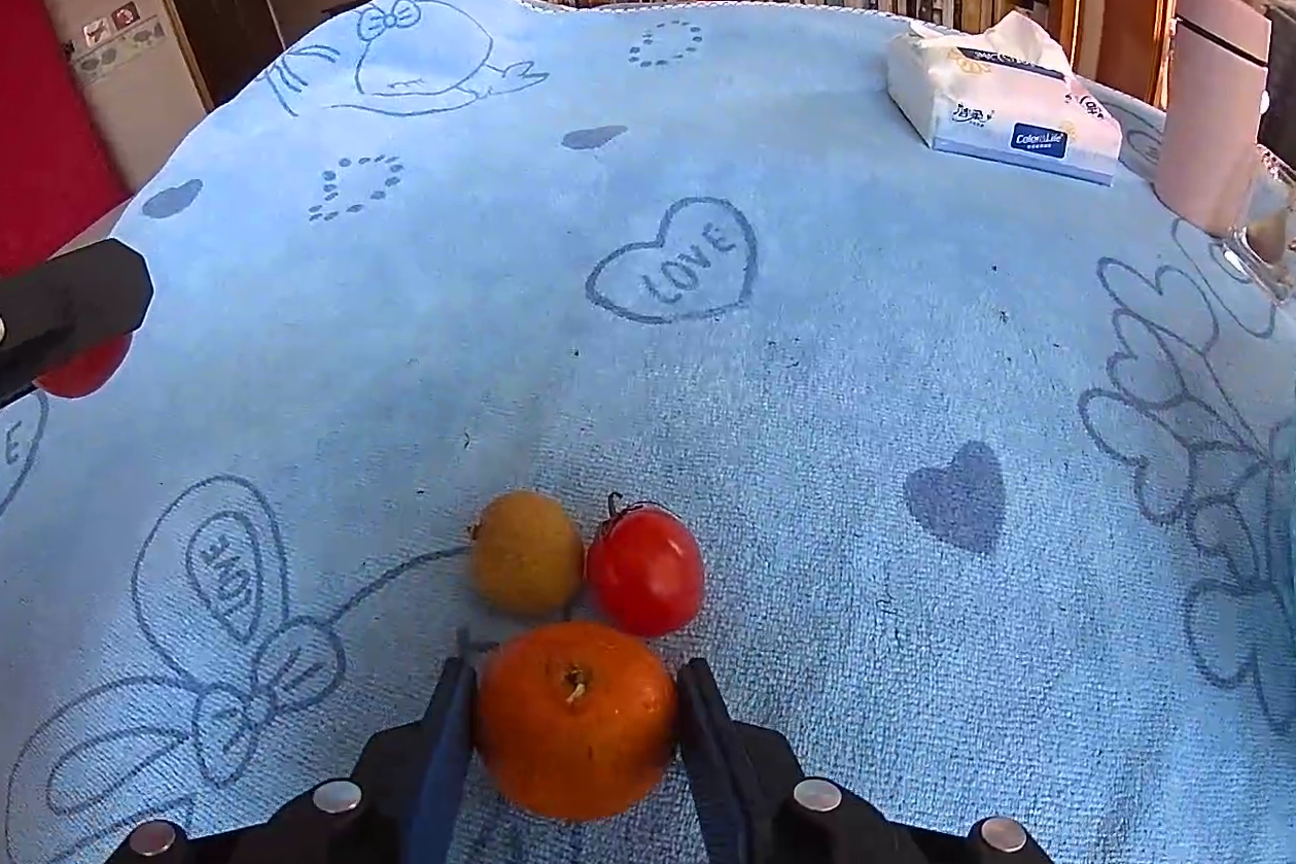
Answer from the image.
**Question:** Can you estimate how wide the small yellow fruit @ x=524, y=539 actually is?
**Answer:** 2.5 cm

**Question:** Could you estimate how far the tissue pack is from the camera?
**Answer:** 21.1 cm

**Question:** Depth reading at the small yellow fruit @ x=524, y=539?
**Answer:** 13.7 cm

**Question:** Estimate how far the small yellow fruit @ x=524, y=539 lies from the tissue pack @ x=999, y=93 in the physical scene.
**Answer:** 32.7 cm

